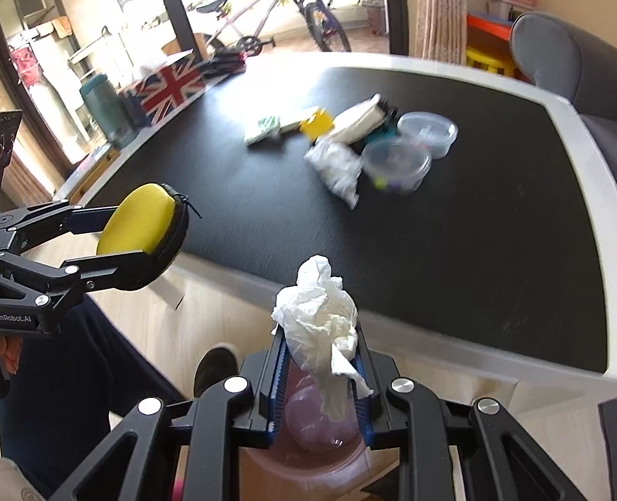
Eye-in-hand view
viewer distance to the crumpled white tissue at (321, 318) - 101 mm
the crumpled white tissue at (321, 318) → the bin at (317, 430) length - 516 mm
viewer distance to the pouch at (140, 225) - 153 mm
relative depth the bin at (317, 430) wrt the surface at (431, 73) - 96 mm
nearer of the surface at (312, 26) and the surface at (345, 207) - the surface at (345, 207)
the surface at (176, 121) observed depth - 437 mm
the surface at (75, 227) camera depth - 164 mm
